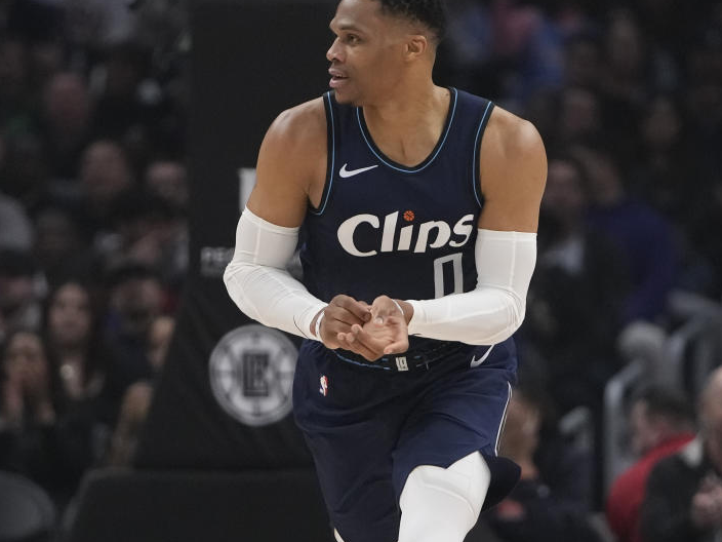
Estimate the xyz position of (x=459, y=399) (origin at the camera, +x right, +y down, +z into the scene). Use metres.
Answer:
(0.28, 0.36, 9.74)

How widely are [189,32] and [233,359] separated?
4.19 ft

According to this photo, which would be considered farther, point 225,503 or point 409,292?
point 225,503

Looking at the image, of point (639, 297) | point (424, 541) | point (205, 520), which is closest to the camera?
point (424, 541)

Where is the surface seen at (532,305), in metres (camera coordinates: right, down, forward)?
(0.91, 0.18, 18.45)

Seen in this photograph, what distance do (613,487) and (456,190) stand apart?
5684 millimetres

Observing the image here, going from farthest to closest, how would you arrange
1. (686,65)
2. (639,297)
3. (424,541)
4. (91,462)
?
(686,65) → (639,297) → (91,462) → (424,541)

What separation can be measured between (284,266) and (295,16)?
2773mm

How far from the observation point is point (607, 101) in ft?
72.7

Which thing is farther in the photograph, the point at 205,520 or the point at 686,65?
the point at 686,65

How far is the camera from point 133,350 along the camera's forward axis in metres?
17.1

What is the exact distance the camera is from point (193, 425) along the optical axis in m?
12.9

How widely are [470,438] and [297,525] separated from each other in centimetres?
313

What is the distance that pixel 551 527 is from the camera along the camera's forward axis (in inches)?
555

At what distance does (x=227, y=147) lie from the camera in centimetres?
1284

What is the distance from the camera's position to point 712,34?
2386cm

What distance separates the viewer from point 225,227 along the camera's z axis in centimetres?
1288

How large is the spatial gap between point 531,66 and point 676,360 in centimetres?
595

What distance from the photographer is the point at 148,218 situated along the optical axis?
2016 centimetres

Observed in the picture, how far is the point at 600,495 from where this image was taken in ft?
59.4

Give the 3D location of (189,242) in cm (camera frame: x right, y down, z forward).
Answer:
(-64, -11, 1306)

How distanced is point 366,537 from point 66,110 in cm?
1303

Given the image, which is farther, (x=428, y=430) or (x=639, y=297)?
(x=639, y=297)
